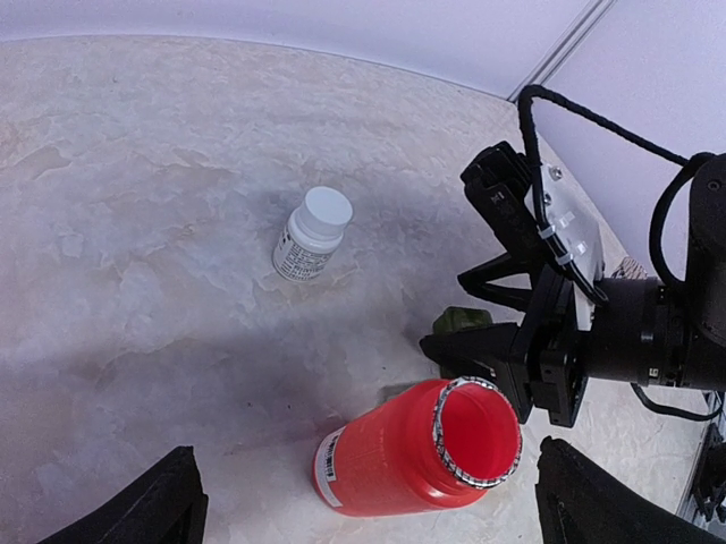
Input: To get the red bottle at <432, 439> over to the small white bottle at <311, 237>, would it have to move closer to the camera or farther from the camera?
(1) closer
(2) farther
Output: 2
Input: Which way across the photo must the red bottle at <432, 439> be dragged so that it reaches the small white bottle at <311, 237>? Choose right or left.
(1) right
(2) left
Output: 2
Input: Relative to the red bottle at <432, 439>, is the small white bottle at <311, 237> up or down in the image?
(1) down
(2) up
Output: 2
